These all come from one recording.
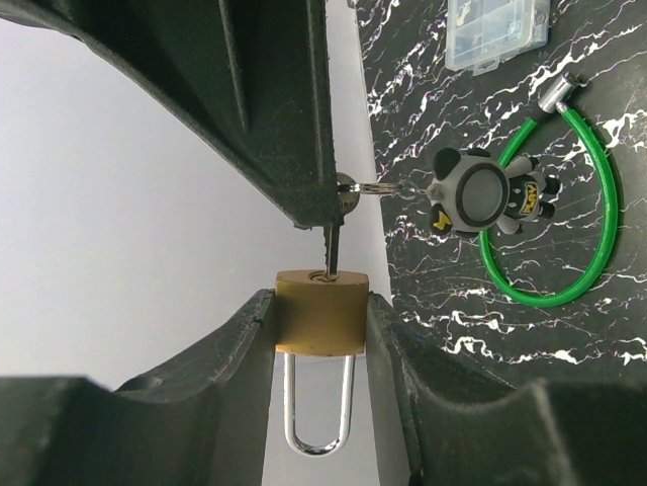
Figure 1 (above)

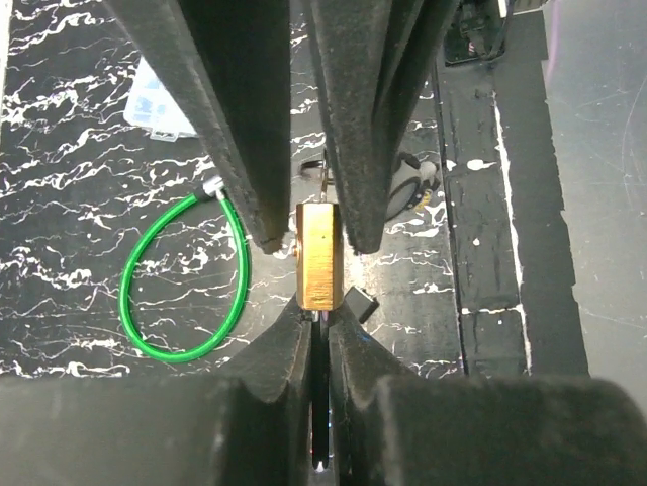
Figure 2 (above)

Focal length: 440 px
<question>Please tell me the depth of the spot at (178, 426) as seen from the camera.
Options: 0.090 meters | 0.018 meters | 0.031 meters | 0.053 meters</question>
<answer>0.031 meters</answer>
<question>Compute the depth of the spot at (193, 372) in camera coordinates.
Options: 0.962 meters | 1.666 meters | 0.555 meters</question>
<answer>0.555 meters</answer>
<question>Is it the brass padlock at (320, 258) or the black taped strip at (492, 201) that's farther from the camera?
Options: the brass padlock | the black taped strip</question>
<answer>the black taped strip</answer>
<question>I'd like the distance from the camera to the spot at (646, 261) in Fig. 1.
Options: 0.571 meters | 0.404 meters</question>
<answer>0.404 meters</answer>
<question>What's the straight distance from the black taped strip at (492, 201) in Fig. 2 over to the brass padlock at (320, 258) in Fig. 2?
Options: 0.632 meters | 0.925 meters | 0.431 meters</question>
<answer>0.431 meters</answer>
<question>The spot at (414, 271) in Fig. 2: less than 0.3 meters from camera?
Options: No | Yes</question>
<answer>No</answer>
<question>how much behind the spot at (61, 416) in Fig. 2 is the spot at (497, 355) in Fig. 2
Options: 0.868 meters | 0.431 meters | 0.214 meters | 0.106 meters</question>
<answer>0.431 meters</answer>
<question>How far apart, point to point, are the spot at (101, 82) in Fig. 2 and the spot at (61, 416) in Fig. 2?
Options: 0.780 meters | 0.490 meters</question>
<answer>0.780 meters</answer>
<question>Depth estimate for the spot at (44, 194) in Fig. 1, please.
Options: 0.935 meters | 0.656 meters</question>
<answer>0.656 meters</answer>
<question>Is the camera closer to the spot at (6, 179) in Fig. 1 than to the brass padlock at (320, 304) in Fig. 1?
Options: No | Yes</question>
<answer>No</answer>
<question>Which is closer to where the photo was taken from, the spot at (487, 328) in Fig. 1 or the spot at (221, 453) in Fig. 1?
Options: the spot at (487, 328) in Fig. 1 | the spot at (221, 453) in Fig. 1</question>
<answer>the spot at (221, 453) in Fig. 1</answer>
